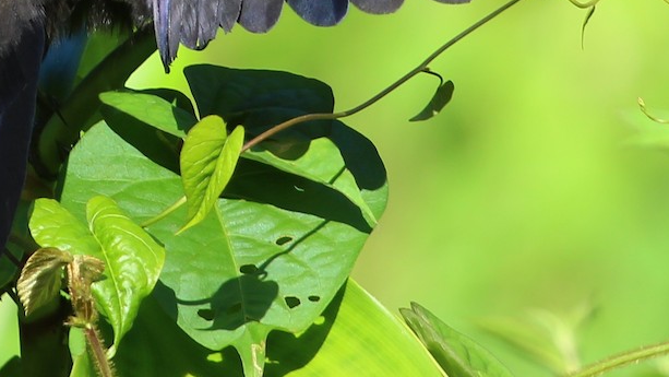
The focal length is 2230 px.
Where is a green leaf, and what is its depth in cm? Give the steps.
Position in the image: (231, 243)
Edges: (74, 149), (329, 301)
Size in the image = sqrt((329 - 74)^2 + (301 - 149)^2) = 297 px
True size: about 9.9 cm
Distance = focal length * true size / size in the image = 2230 * 9.9 / 297 = 74.3 cm
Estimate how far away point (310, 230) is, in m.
0.749
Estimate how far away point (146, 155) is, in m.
0.767
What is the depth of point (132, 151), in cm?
76.7
